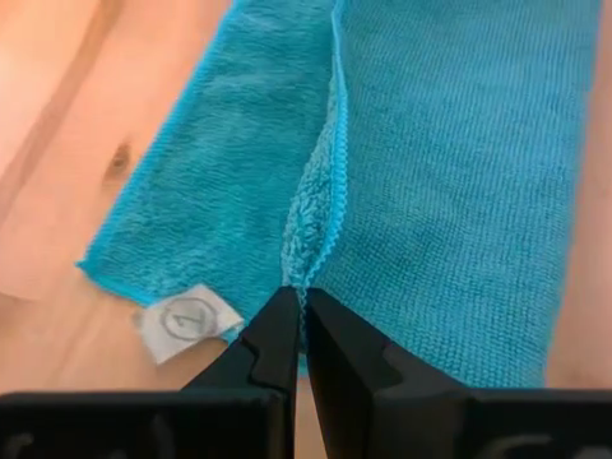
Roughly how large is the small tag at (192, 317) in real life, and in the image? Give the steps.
Physical size ≈ 3.3 cm
Endpoints: (142, 340), (225, 303)
Apparent size = √((225 − 142)² + (340 − 303)²) = 91 px
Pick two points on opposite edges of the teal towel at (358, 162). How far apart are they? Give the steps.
Physical size ≈ 17.8 cm
Endpoints: (162, 130), (573, 199)
Apparent size = √((573 − 162)² + (199 − 130)²) = 417 px
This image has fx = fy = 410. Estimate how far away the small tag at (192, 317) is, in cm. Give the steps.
Depth = focal length × physical size ÷ apparent size = 410 × 3.3 ÷ 91 = 14.9 cm
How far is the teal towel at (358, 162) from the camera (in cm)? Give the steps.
Depth = focal length × physical size ÷ apparent size = 410 × 17.8 ÷ 417 = 17.5 cm
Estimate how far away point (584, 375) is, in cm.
14.4
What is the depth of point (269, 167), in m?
0.177
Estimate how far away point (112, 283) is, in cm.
16.0
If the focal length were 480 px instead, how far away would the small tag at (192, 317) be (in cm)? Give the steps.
Depth = focal length × physical size ÷ apparent size = 480 × 3.3 ÷ 91 = 17.4 cm
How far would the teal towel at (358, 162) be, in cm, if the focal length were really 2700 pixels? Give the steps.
Depth = focal length × physical size ÷ apparent size = 2700 × 17.8 ÷ 417 = 115.3 cm
